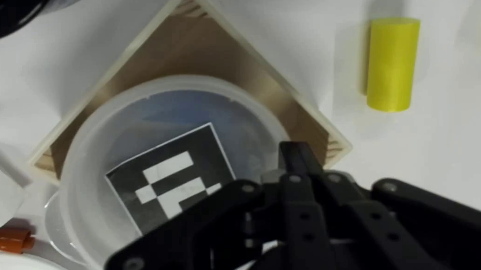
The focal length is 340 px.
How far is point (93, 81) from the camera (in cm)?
23.5
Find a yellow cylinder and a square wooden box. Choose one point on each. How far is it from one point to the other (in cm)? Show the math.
Yellow cylinder: at (395, 31), depth ≈ 21.9 cm
Square wooden box: at (188, 36), depth ≈ 21.9 cm
Gap in the image plane ≈ 13.3 cm
Depth gap = 21.9 - 21.9 = 0.0 cm
Distance = √(gap in the image plane² + depth gap²) = √(13.3² + 0.0²) = 13.3 cm
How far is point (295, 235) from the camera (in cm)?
8.8
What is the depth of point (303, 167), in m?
0.135
